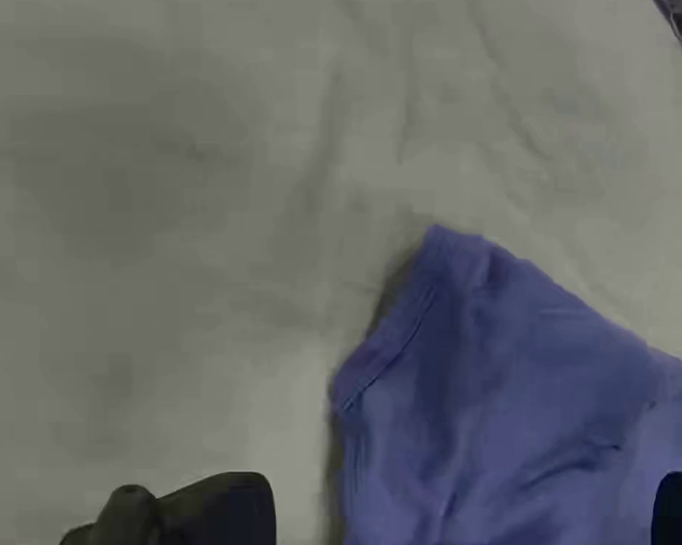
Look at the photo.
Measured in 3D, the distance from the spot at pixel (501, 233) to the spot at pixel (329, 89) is 0.119 m.
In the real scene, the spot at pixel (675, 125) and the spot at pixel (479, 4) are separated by 0.534 m, point to point.
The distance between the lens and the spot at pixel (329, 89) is 0.179 m.
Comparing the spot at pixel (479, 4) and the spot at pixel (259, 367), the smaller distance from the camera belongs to the spot at pixel (259, 367).
